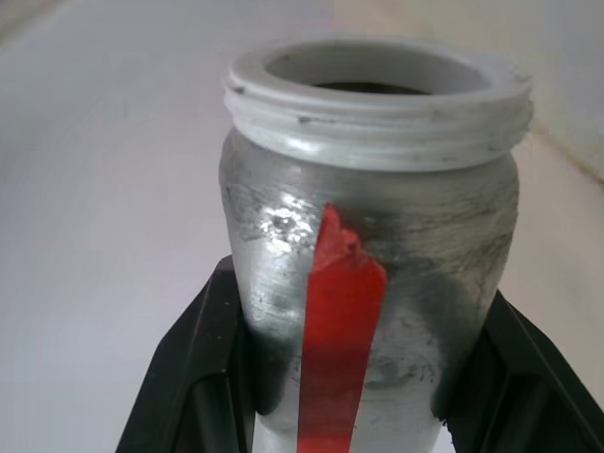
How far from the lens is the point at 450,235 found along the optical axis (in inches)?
2.16

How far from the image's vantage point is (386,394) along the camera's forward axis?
64 millimetres

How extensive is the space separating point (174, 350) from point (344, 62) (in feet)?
0.174

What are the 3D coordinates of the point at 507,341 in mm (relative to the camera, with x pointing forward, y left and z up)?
(65, -33, -19)

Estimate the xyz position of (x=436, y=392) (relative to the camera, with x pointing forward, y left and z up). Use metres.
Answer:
(0.068, -0.023, -0.028)

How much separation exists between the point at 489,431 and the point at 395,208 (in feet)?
0.141

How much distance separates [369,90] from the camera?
0.068 m

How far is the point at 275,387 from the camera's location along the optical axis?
69 millimetres

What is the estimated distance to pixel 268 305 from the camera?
6.1cm

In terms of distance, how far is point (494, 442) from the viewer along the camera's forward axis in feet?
0.219

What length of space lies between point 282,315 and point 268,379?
16 mm

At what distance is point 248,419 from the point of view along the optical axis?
0.070m

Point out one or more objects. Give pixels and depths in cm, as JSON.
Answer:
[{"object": "jar", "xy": [373, 245], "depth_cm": 5.4}]

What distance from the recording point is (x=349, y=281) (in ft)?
0.180

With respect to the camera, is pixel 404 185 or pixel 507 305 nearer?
pixel 404 185

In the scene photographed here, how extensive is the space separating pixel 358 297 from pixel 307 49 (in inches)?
1.54
